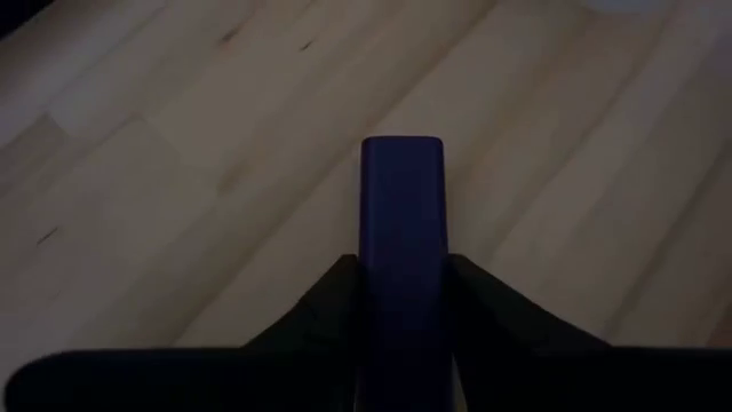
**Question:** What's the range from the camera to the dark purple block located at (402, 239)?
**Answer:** About 9.2 centimeters

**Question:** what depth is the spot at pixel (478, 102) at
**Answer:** About 11.8 centimeters

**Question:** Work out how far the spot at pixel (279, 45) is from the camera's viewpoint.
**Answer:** About 12.5 centimeters

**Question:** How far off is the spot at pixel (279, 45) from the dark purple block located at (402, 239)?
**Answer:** About 8.1 centimeters

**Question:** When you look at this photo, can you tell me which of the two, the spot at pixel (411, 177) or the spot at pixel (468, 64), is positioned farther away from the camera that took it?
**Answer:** The spot at pixel (468, 64)

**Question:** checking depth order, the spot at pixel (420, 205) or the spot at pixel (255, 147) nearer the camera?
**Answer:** The spot at pixel (420, 205)

